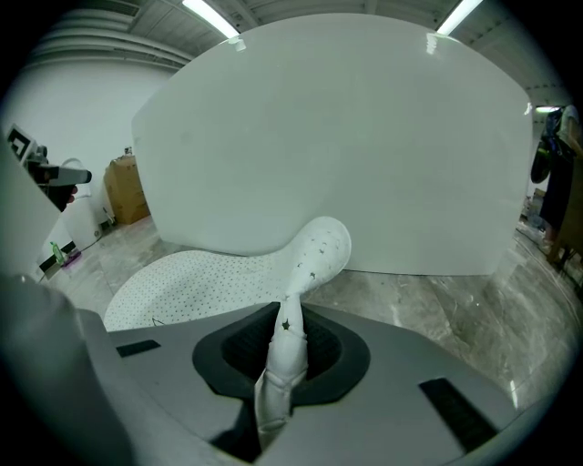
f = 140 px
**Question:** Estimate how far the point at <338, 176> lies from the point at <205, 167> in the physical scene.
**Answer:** I'd say 30.0 centimeters.

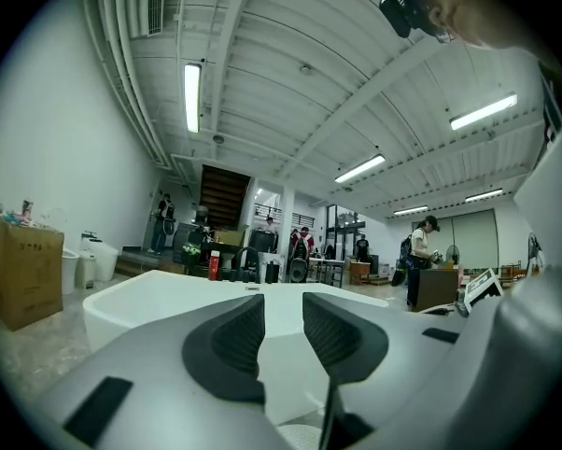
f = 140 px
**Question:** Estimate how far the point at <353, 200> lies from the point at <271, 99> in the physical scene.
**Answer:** I'd say 394.4 centimeters.

